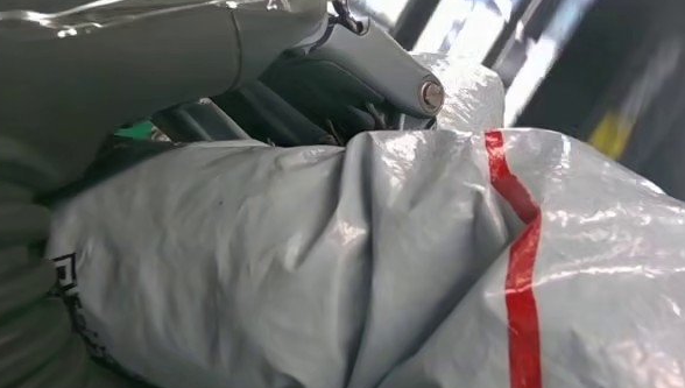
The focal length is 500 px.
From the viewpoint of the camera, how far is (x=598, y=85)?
35.2 centimetres

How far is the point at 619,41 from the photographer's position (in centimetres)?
34.5

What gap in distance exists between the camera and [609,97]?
0.347 metres

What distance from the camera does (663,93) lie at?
328mm

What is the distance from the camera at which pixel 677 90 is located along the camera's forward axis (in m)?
0.323
